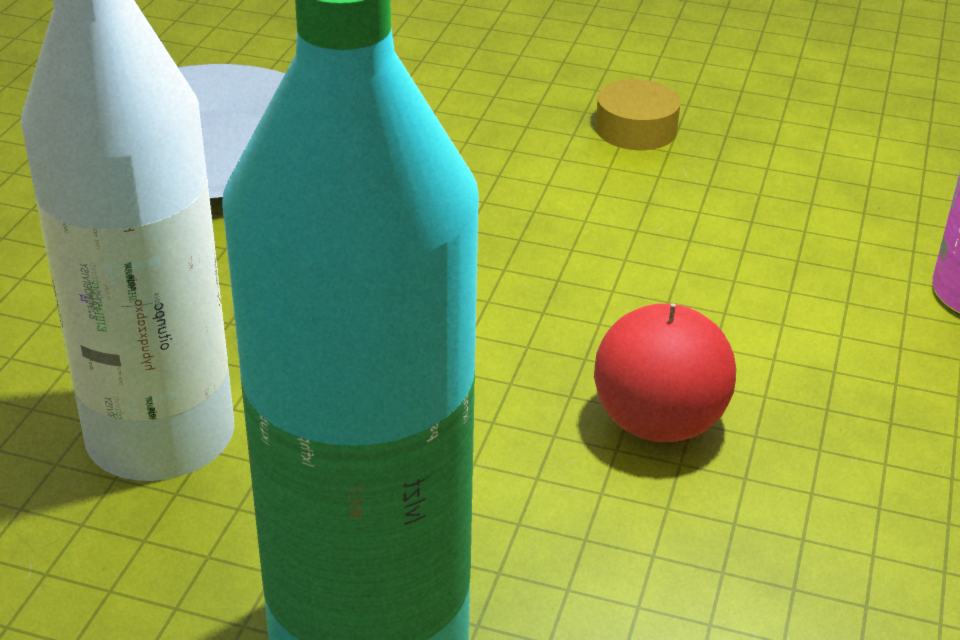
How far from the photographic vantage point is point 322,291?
18.79 inches

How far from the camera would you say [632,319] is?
0.732 m

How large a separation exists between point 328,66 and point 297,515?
178 mm

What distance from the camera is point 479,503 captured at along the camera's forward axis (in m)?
0.714

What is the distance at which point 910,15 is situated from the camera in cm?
114.8

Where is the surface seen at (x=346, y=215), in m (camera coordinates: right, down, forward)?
(-0.043, -0.033, 0.468)

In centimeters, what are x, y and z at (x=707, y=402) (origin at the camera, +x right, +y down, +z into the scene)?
(11.1, 4.0, 71.6)

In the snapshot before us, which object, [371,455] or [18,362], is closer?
[371,455]

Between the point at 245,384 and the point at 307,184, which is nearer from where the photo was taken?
the point at 307,184

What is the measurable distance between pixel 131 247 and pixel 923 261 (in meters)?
0.486

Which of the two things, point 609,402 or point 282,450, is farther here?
point 609,402

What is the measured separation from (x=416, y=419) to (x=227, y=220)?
0.318 feet

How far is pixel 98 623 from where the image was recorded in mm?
651

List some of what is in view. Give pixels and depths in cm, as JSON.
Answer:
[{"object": "cylinder", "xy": [637, 114], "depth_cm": 97.1}]

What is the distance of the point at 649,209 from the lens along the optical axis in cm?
92.3

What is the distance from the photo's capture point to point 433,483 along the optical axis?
54.5 centimetres

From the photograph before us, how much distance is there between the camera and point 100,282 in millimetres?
649

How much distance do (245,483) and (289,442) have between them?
8.10 inches
